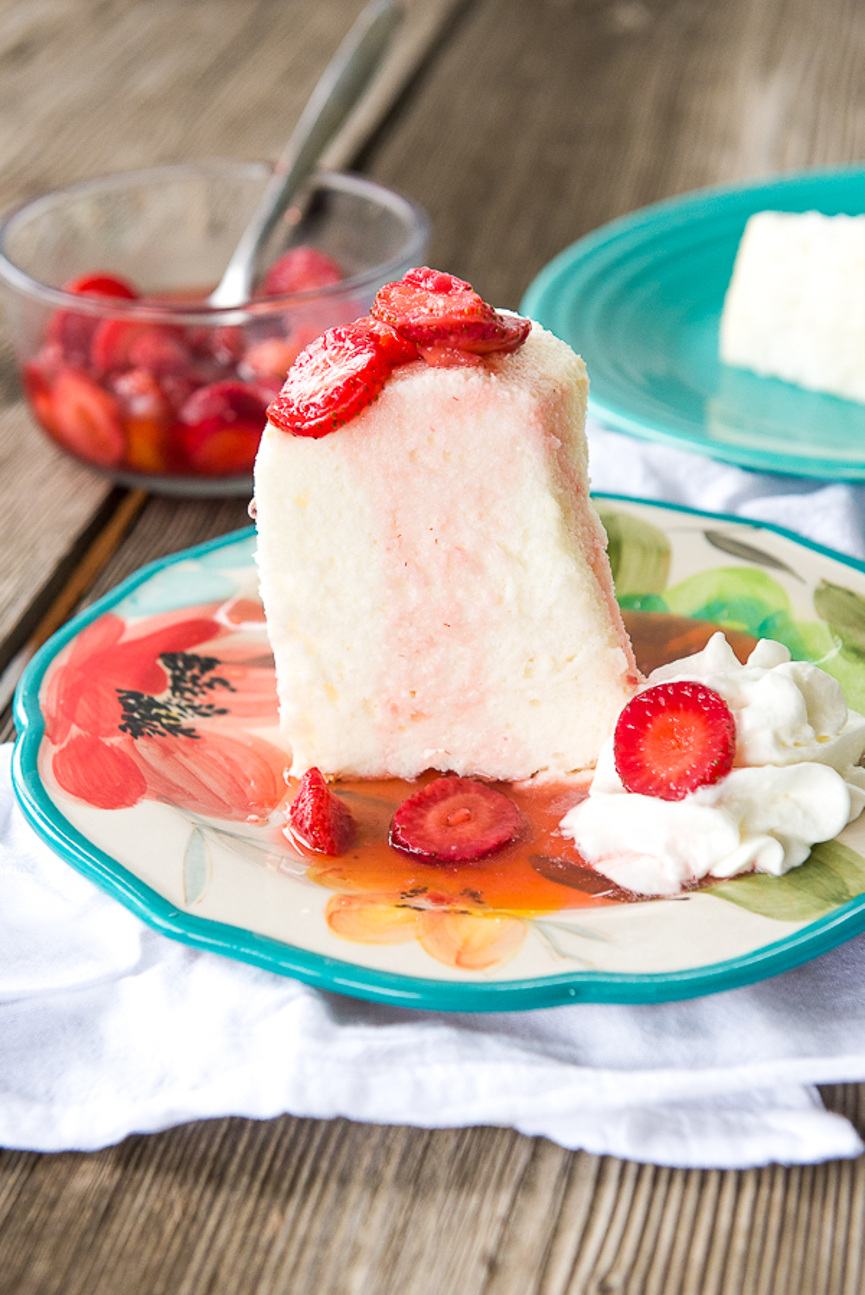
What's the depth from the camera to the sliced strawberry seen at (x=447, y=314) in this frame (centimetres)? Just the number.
39.4
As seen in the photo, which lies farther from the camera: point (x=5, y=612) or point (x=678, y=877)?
point (x=5, y=612)
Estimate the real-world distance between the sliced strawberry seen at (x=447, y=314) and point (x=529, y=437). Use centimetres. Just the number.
3.0
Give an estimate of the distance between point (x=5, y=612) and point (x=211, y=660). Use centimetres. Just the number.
8.6
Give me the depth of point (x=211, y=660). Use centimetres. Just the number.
44.8
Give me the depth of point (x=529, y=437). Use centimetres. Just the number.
39.9
